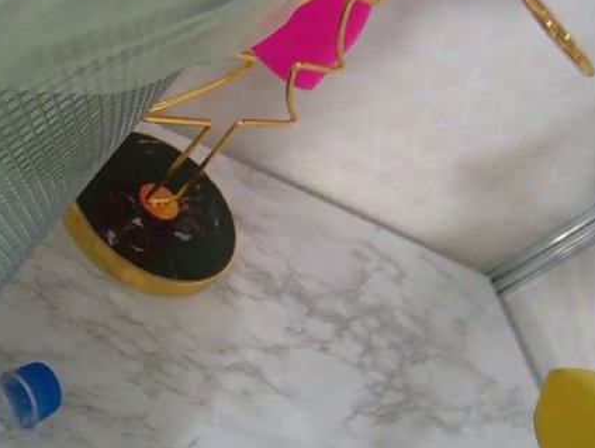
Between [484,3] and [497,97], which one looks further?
[497,97]

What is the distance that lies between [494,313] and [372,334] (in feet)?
1.014

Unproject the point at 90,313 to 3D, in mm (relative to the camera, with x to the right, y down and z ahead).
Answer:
(-140, 61, 363)

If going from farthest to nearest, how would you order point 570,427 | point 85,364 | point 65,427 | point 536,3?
point 85,364 → point 65,427 → point 536,3 → point 570,427

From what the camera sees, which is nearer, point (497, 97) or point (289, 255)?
point (289, 255)

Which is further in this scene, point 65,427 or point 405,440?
point 405,440

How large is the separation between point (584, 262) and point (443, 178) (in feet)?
0.931

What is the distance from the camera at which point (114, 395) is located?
0.341 m

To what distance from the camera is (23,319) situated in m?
0.328

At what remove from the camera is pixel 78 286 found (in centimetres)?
36.8

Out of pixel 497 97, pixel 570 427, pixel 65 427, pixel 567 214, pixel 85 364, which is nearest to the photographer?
pixel 570 427

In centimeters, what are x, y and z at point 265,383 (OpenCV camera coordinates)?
(-2.6, 12.5, 43.2)

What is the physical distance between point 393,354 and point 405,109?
0.838 feet

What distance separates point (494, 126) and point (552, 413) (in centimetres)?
58.6

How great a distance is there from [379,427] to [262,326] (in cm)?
14.0

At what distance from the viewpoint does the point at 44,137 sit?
0.125 metres

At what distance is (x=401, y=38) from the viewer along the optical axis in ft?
1.705

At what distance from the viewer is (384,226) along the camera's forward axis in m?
0.744

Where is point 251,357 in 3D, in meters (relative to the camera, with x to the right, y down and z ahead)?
(-0.038, 0.106, 0.439)

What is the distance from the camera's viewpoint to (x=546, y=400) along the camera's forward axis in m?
0.096

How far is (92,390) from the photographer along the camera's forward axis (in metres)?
0.332

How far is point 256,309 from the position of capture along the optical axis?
47.6 centimetres

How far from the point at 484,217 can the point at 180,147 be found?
0.440m
